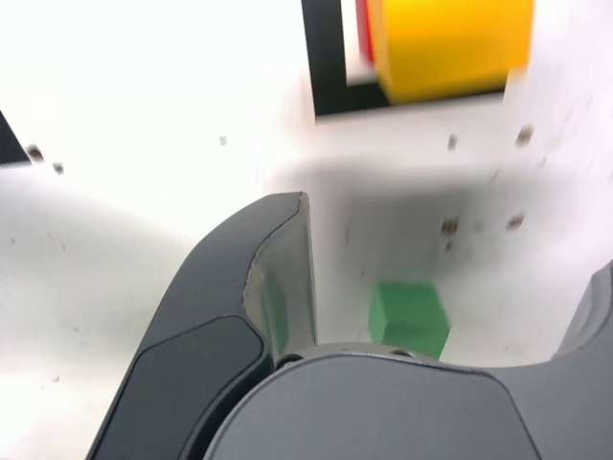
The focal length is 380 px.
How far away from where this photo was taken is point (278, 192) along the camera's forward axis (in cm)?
22.4

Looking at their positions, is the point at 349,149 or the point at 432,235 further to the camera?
the point at 432,235

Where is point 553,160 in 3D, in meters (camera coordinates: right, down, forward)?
(0.140, -0.039, 0.208)

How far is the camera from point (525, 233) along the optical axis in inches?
9.20

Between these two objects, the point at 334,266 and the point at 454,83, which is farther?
the point at 334,266

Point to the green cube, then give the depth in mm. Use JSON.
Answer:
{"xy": [411, 319], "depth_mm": 232}

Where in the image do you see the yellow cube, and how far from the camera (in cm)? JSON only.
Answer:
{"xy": [450, 43], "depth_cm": 10.6}

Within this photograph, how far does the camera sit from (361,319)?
0.28 meters

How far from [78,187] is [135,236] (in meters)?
0.04

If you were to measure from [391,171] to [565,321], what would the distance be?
18.4 centimetres

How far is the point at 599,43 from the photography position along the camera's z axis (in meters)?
0.18

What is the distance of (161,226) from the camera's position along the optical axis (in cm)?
24.0

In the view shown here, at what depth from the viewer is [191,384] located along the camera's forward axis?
0.06 meters

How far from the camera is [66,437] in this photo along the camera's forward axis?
38.5cm

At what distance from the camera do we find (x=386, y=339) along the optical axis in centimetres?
23.5

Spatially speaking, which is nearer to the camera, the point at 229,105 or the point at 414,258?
the point at 229,105

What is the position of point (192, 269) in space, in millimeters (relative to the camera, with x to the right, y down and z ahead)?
(-26, 9, 88)

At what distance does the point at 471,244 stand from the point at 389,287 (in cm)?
6.1

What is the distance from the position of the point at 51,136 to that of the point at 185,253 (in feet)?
0.34

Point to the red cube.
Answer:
(364, 27)
